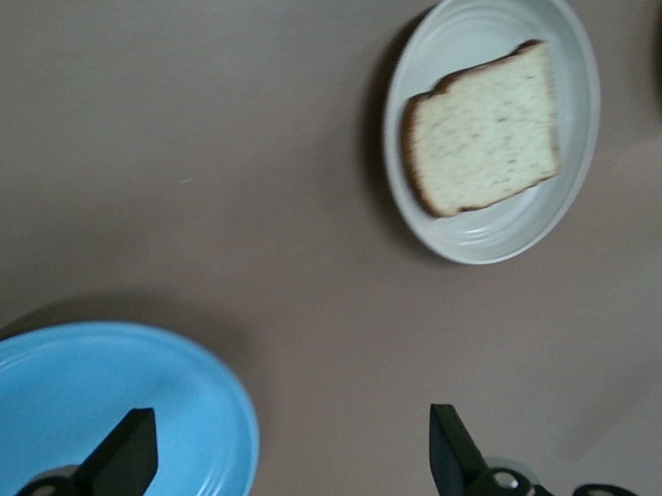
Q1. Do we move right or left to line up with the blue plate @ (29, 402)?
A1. Left for the blue plate @ (29, 402).

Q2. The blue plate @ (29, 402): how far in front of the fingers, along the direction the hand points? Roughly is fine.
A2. 0.09 m.

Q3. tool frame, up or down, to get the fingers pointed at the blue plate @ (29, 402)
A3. Move down.

